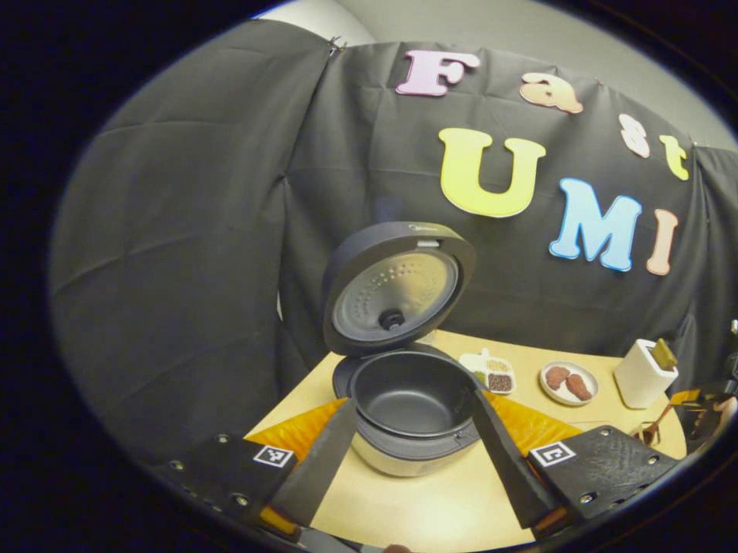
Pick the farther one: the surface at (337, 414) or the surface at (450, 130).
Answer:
the surface at (450, 130)
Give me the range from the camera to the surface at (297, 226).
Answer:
99.7 cm
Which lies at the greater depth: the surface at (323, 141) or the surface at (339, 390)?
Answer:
the surface at (323, 141)
